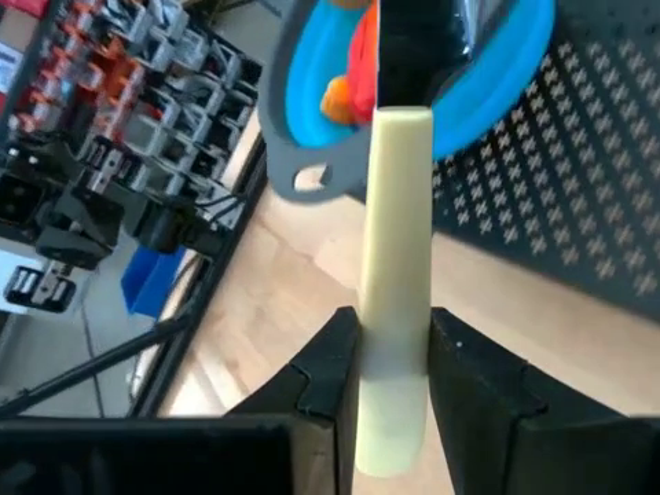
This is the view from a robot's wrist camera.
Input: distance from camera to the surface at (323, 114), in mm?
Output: The depth is 302 millimetres.
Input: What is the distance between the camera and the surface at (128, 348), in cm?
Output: It's 69.8 centimetres away.
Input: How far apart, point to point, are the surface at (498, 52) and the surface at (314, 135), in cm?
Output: Looks like 12.4 centimetres.
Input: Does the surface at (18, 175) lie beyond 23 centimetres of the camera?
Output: yep
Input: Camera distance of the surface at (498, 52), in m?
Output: 0.196 metres from the camera.
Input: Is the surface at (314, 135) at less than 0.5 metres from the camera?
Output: yep
